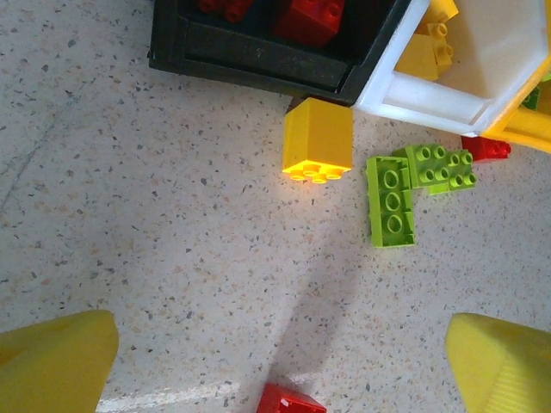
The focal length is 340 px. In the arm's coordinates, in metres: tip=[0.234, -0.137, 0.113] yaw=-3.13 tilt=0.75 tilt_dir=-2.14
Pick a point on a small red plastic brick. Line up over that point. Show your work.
Small red plastic brick: pixel (278, 399)
Spot straight below the gripper: (195, 290)
Offset right in the image ≈ 0.042 m
Offset up in the image ≈ -0.057 m
Image right, in the arm's axes = (cos(yaw), sin(yaw)) = (cos(-3.13), sin(-3.13)) = (-1.000, -0.012)
Image up, in the arm's axes = (-sin(yaw), cos(yaw)) = (0.012, -1.000)
Move = offset right × image right + offset up × image up = 0.042 × (-1.000, -0.012) + (-0.057) × (0.012, -1.000) = (-0.043, 0.056) m
Target = tip + move = (0.234, -0.137) + (-0.043, 0.056) = (0.191, -0.081) m
Distance to move = √((-0.043)² + 0.056²) = 0.071 m
Already lined up (within 0.02 m)? 0.071 ≥ 0.02, so no
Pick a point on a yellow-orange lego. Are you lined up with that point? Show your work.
Yellow-orange lego: pixel (318, 125)
Spot straight below the gripper: (195, 290)
Offset right in the image ≈ 0.059 m
Offset up in the image ≈ 0.093 m
Image right, in the arm's axes = (cos(yaw), sin(yaw)) = (cos(-3.13), sin(-3.13)) = (-1.000, -0.012)
Image up, in the arm's axes = (-sin(yaw), cos(yaw)) = (0.012, -1.000)
Move = offset right × image right + offset up × image up = 0.059 × (-1.000, -0.012) + 0.093 × (0.012, -1.000) = (-0.058, -0.094) m
Target = tip + move = (0.234, -0.137) + (-0.058, -0.094) = (0.176, -0.231) m
Distance to move = √((-0.058)² + (-0.094)²) = 0.110 m
Lined up (within 0.02 m)? 0.110 ≥ 0.02, so no
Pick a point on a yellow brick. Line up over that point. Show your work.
Yellow brick: pixel (417, 62)
Spot straight below the gripper: (195, 290)
Offset right in the image ≈ 0.138 m
Offset up in the image ≈ 0.150 m
Image right, in the arm's axes = (cos(yaw), sin(yaw)) = (cos(-3.13), sin(-3.13)) = (-1.000, -0.012)
Image up, in the arm's axes = (-sin(yaw), cos(yaw)) = (0.012, -1.000)
Move = offset right × image right + offset up × image up = 0.138 × (-1.000, -0.012) + 0.150 × (0.012, -1.000) = (-0.136, -0.152) m
Target = tip + move = (0.234, -0.137) + (-0.136, -0.152) = (0.098, -0.289) m
Distance to move = √((-0.136)² + (-0.152)²) = 0.204 m
Already lined up (within 0.02 m)? 0.204 ≥ 0.02, so no
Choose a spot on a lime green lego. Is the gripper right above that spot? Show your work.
Lime green lego: pixel (389, 184)
Spot straight below the gripper: (195, 290)
Offset right in the image ≈ 0.134 m
Offset up in the image ≈ 0.069 m
Image right, in the arm's axes = (cos(yaw), sin(yaw)) = (cos(-3.13), sin(-3.13)) = (-1.000, -0.012)
Image up, in the arm's axes = (-sin(yaw), cos(yaw)) = (0.012, -1.000)
Move = offset right × image right + offset up × image up = 0.134 × (-1.000, -0.012) + 0.069 × (0.012, -1.000) = (-0.133, -0.071) m
Target = tip + move = (0.234, -0.137) + (-0.133, -0.071) = (0.101, -0.208) m
Distance to move = √((-0.133)² + (-0.071)²) = 0.151 m
Lined up (within 0.02 m)? 0.151 ≥ 0.02, so no
